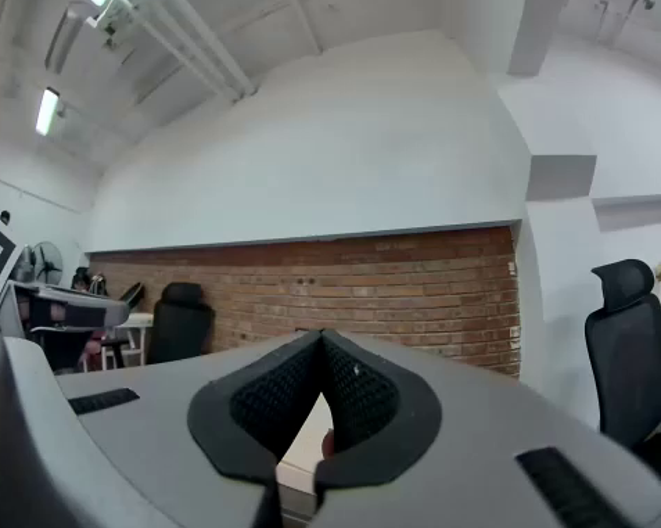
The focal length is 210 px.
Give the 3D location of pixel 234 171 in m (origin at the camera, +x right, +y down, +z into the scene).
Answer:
(-0.676, -0.640, 1.284)

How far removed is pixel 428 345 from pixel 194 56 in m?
2.437

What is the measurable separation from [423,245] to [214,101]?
2348mm

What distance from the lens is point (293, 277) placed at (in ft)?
3.907

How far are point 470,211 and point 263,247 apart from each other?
1151 mm

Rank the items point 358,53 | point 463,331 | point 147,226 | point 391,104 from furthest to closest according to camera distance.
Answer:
point 147,226 > point 358,53 > point 391,104 > point 463,331

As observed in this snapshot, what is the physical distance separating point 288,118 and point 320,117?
25.2 cm

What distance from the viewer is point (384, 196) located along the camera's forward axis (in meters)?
0.944

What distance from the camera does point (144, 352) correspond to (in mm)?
1404

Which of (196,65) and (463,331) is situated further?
(196,65)

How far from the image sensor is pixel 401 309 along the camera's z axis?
0.996 metres

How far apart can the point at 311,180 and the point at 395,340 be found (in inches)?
36.69

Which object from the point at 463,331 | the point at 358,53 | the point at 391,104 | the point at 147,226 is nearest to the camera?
the point at 463,331

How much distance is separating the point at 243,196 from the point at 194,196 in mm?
538

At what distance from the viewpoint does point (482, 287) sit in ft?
2.899

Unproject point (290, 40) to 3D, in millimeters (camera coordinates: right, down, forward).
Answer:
(-317, -1798, 1105)

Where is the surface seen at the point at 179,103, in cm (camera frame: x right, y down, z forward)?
(-173.2, -176.9, 160.2)

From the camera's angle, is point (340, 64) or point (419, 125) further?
point (340, 64)

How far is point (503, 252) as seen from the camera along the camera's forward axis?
0.864 metres

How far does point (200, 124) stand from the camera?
1.569 meters

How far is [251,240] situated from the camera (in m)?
1.154

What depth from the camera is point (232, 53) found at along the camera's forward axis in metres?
1.145

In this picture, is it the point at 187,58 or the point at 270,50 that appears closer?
the point at 187,58
